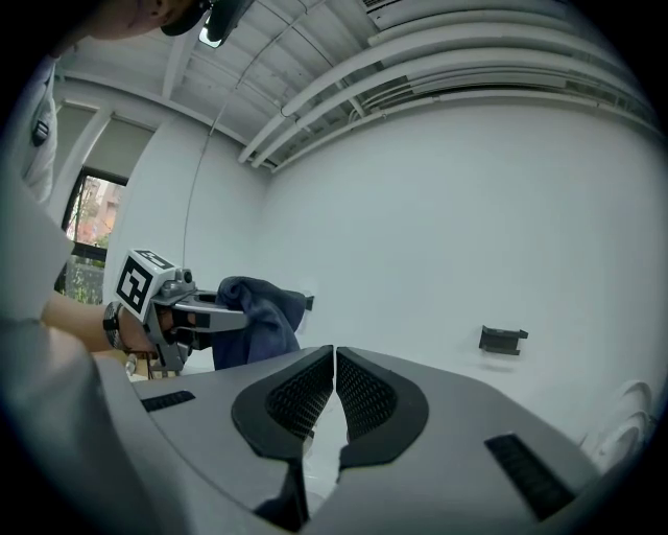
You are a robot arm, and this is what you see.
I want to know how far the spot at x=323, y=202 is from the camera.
~1169mm
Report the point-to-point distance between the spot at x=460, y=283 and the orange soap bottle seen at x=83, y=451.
I can't spot any orange soap bottle.
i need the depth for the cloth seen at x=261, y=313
~183mm
